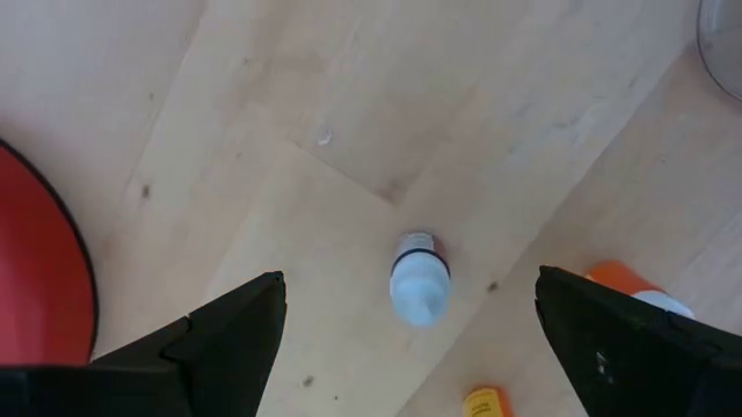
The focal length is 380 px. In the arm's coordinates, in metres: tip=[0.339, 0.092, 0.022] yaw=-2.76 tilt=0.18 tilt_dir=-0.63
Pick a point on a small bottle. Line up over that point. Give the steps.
Small bottle: pixel (417, 276)
Spot straight below the gripper: (408, 277)
Offset right in the picture ≈ 0.002 m
Offset up in the picture ≈ 0.003 m
Picture right, in the arm's axes = (cos(yaw), sin(yaw)) = (cos(-2.76), sin(-2.76)) = (-0.928, -0.372)
Picture up, in the arm's axes = (-sin(yaw), cos(yaw)) = (0.372, -0.928)
Move = offset right × picture right + offset up × picture up = 0.002 × (-0.928, -0.372) + 0.003 × (0.372, -0.928) = (-0.001, -0.004) m
New position = tip + move = (0.339, 0.092) + (-0.001, -0.004) = (0.338, 0.088) m
Distance to move = √((-0.001)² + (-0.004)²) = 0.004 m
Lined up before the move (within 0.02 m)? 0.004 < 0.02, so yes
